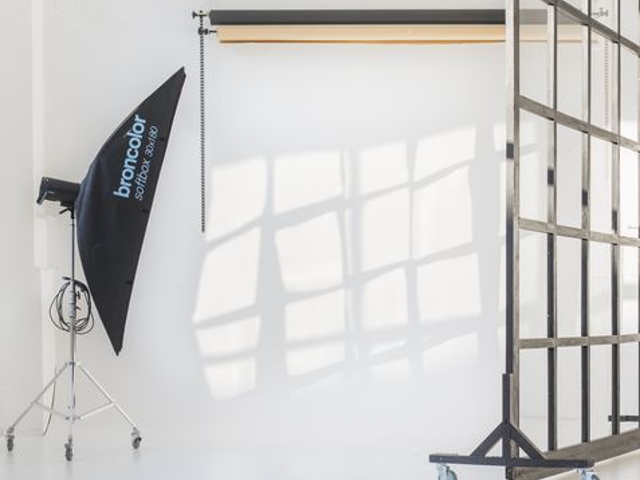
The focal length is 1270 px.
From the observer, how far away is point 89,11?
6.41 meters

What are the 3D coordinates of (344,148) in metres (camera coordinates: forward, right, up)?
(6.31, 0.12, 0.46)

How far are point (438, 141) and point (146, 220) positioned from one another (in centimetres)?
153

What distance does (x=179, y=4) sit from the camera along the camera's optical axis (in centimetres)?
639

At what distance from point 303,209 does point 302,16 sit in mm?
953

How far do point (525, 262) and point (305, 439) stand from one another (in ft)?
4.60

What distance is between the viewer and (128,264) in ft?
18.8

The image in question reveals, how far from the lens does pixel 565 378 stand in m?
6.25

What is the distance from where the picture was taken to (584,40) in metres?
4.63

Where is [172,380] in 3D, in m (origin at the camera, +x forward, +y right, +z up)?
(6.33, -0.73, -0.70)

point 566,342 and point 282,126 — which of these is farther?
point 282,126

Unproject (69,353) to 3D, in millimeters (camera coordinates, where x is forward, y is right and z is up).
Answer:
(6340, -1247, -563)

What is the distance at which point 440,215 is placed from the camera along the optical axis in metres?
6.29

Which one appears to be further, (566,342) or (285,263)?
(285,263)

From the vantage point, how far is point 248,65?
20.8ft

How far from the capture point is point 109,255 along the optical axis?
5.70 meters

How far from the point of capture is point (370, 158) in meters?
6.30

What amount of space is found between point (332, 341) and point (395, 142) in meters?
1.04

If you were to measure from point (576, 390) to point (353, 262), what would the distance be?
1.27 m

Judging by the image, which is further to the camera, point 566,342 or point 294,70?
point 294,70

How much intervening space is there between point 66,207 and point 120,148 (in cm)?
38
